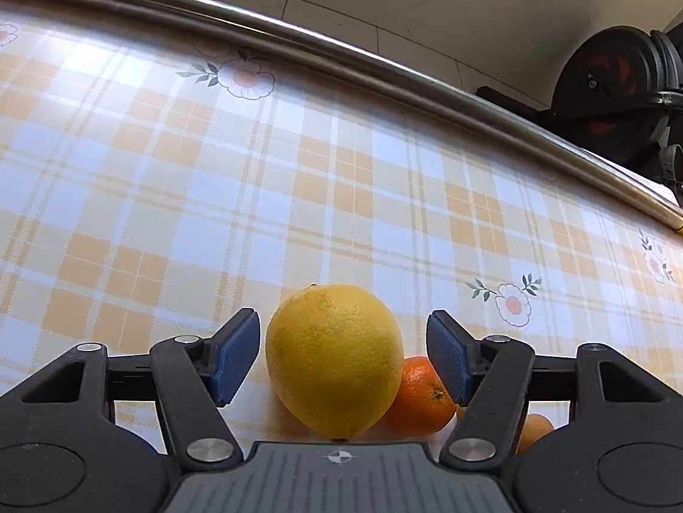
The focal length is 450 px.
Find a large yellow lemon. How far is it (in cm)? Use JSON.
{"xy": [334, 341], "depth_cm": 15.4}
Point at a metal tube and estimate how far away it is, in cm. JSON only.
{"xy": [337, 59], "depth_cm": 30.3}
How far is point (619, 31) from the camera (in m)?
1.06
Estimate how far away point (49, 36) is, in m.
0.23
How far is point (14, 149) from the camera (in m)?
0.19
